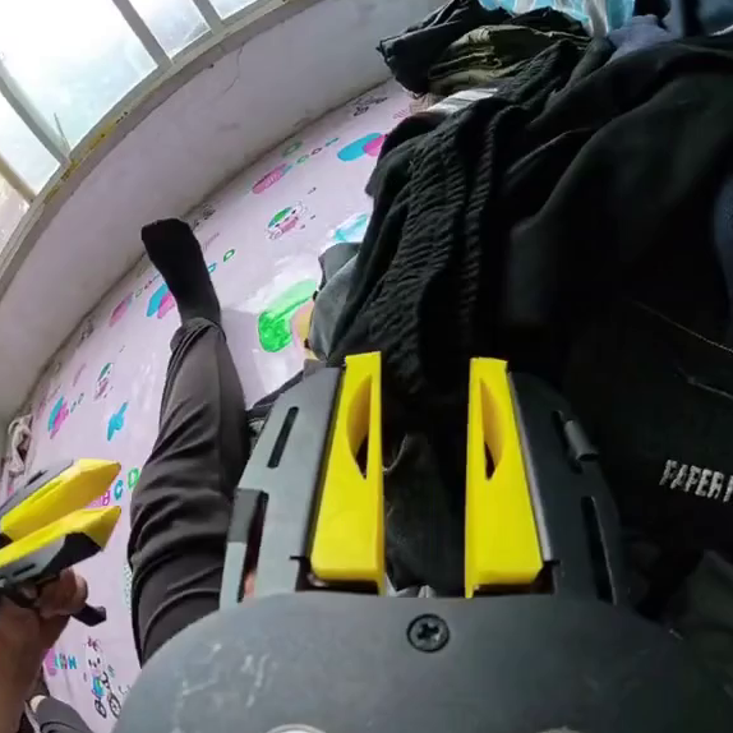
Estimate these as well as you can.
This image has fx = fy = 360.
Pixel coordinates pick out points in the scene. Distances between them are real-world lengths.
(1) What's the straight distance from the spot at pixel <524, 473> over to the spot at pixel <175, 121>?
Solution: Roughly 155.6 cm.
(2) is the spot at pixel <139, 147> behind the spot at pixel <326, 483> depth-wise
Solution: Yes.
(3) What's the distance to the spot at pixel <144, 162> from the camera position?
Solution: Roughly 112.5 cm.
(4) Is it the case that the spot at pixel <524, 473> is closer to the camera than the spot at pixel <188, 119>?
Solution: Yes.
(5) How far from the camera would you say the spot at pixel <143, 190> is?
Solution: Roughly 120.0 cm.
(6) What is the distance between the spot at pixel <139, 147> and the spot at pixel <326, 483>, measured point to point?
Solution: Roughly 156.9 cm.
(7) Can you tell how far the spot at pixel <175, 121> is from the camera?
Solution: Roughly 106.3 cm.
